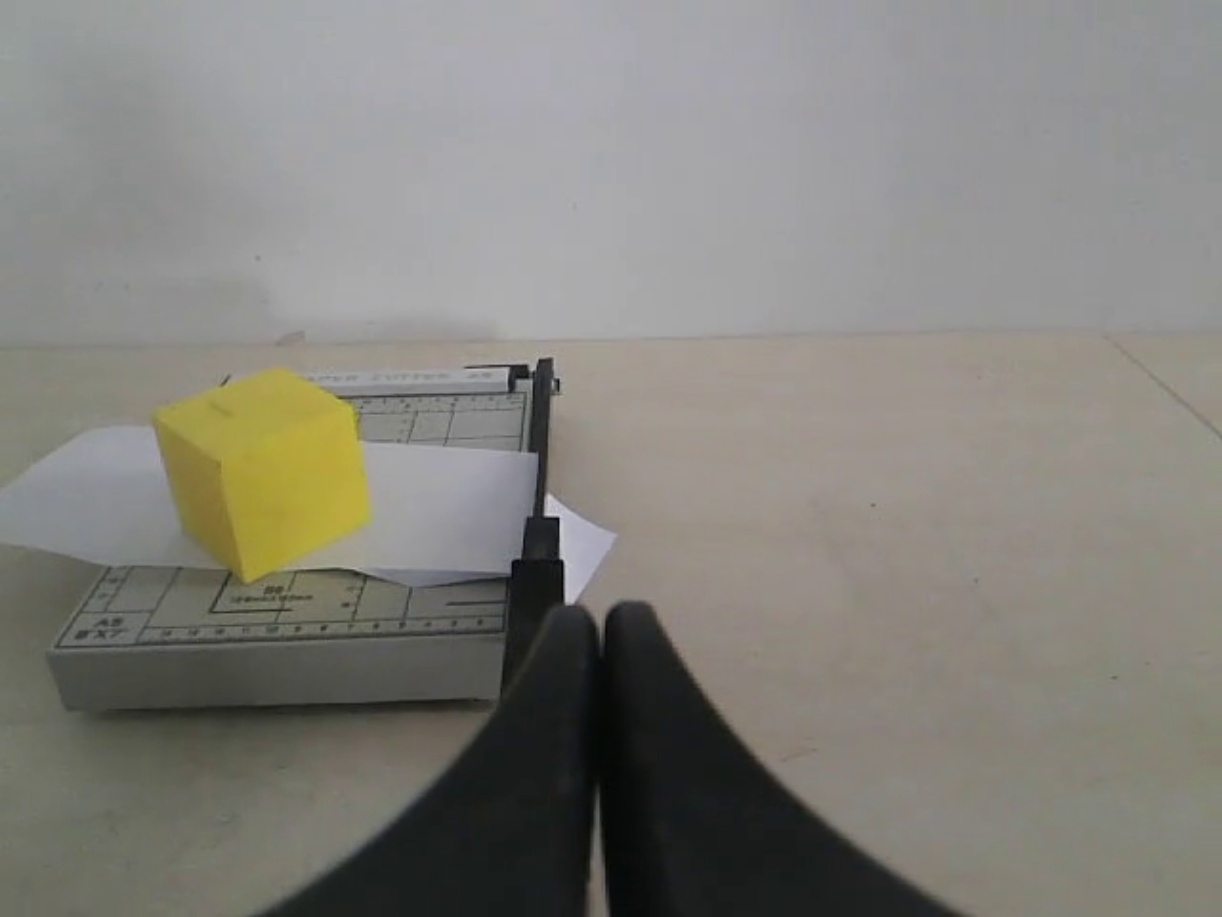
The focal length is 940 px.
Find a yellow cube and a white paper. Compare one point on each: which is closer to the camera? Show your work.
Yellow cube: at (260, 453), depth ≈ 38.7 cm
White paper: at (451, 507), depth ≈ 44.9 cm
Comparison: 38.7 < 44.9
Closer: yellow cube
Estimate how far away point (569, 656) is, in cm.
10.0
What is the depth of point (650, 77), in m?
0.611
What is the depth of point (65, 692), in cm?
37.9
